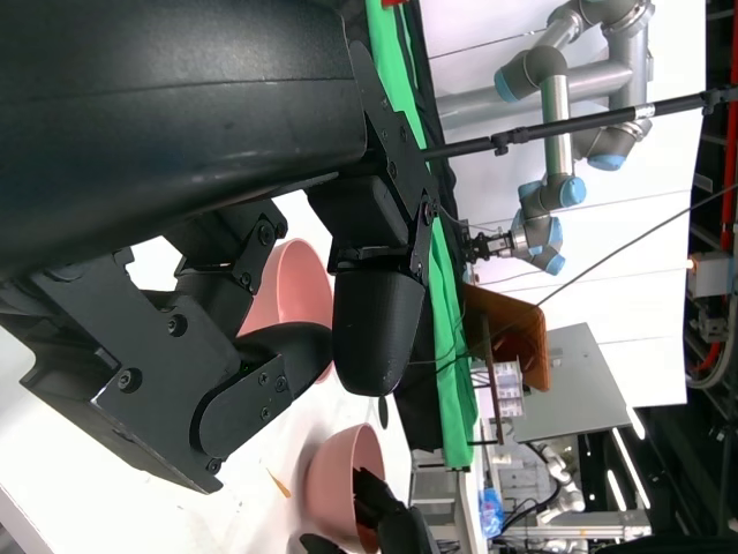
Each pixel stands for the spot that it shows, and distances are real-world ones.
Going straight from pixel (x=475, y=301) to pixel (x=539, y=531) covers 1.97 m.
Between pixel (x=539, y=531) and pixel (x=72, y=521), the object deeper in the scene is pixel (x=539, y=531).
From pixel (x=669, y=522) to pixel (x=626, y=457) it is 0.77 m.
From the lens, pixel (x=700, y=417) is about 4.75 m away.
